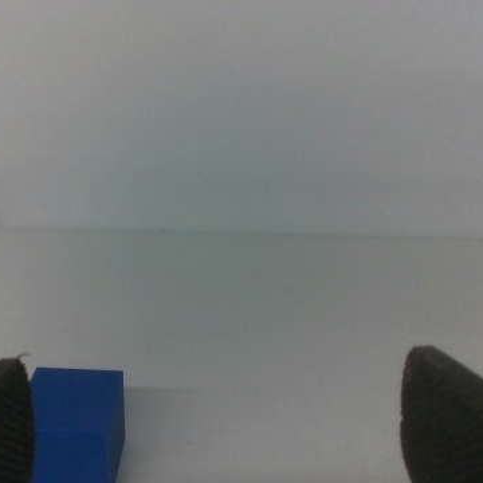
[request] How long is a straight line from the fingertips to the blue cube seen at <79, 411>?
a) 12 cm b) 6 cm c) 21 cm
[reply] c)
